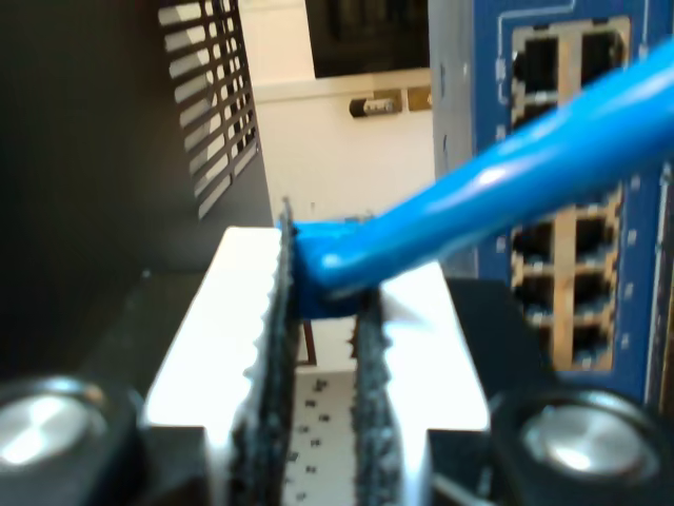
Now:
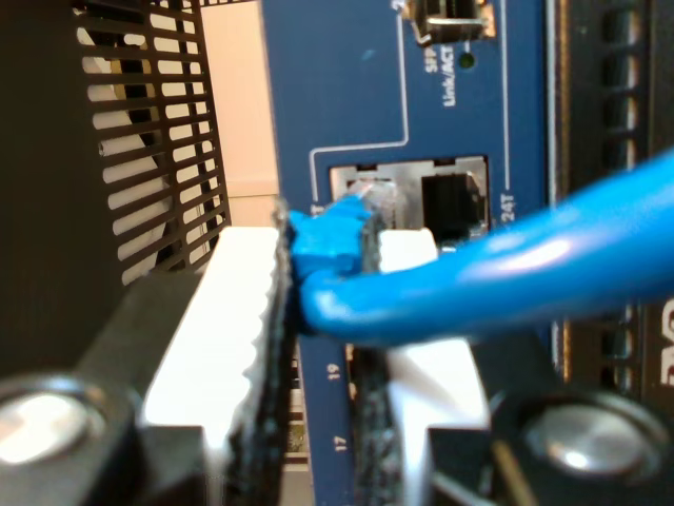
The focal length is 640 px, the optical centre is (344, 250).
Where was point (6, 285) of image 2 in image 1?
[115, 169]
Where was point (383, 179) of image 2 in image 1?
[553, 36]
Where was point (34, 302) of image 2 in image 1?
[135, 185]
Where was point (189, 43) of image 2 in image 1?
out of view
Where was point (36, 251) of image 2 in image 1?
[132, 139]
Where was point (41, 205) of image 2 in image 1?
[132, 97]
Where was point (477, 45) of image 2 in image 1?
out of view
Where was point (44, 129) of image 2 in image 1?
[128, 25]
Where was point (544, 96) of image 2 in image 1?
out of view
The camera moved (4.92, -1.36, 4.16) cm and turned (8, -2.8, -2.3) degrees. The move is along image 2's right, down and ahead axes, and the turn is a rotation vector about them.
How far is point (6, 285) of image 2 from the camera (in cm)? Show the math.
Match in image 1: (115, 169)
Lens distortion: small
Without the rotation = (115, 169) rotated by (-8, 2.8, 2.3) degrees = (153, 251)
Disparity in x = 153 - 6 = 147 px
Pixels from centre = 153 - 344 = -191 px
Depth = (focal length * move right - pixels from centre * move ahead) / disparity = (640 * 4.92 - (-191) * 4.16) / 147 = (3148.8 - (-794.56)) / 147 = 3943.36 / 147 = 26.8 cm
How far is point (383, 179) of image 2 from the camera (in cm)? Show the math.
Match in image 1: (553, 36)
Lens distortion: small
Without the rotation = (553, 36) rotated by (-8, 2.8, 2.3) degrees = (587, 138)
Disparity in x = 587 - 383 = 204 px
Pixels from centre = 587 - 344 = 243 px
Depth = (focal length * move right - pixels from centre * move ahead) / disparity = (640 * 4.92 - 243 * 4.16) / 204 = (3148.8 - 1010.88) / 204 = 2137.92 / 204 = 10.5 cm
